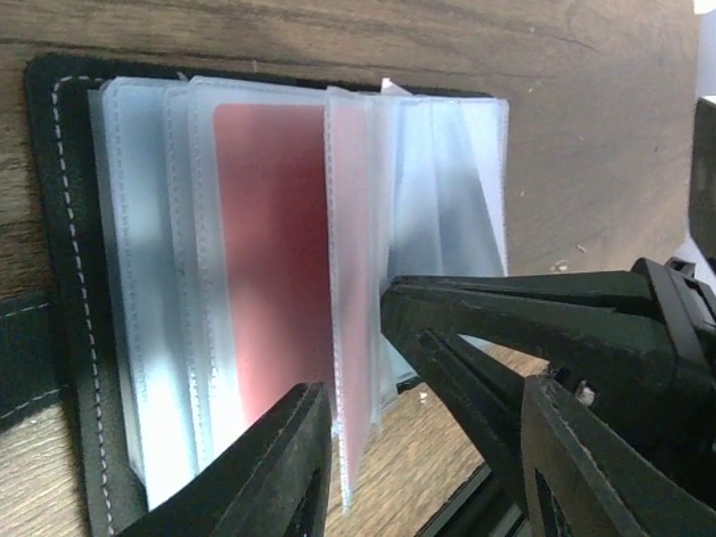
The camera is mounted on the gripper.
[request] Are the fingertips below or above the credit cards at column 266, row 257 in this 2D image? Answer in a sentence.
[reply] The fingertips appear below the credit cards at column 266, row 257 in the 2D image.
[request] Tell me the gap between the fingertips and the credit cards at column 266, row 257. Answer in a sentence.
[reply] The gap between the jaw tips and the credit cards at column 266, row 257 is about 1.8 inches.
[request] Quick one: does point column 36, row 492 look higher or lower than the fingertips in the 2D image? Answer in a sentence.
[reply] Point column 36, row 492 is lower in the 2D image.
